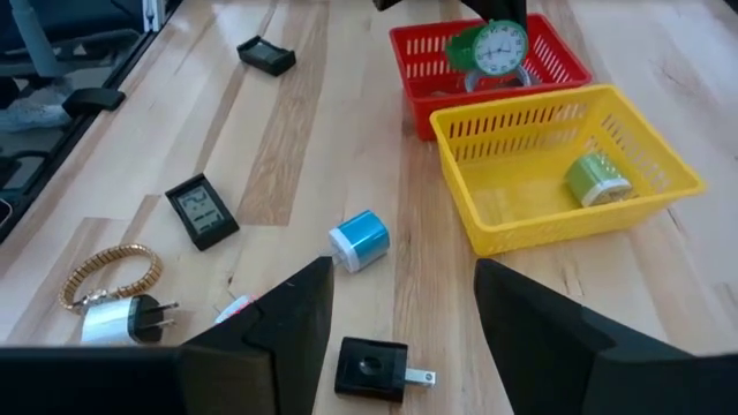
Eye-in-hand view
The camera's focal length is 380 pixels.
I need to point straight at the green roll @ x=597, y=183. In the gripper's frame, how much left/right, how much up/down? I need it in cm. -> 15.8 cm to the right, then 2.3 cm down.
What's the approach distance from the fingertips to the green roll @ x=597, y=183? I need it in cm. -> 16.7 cm.
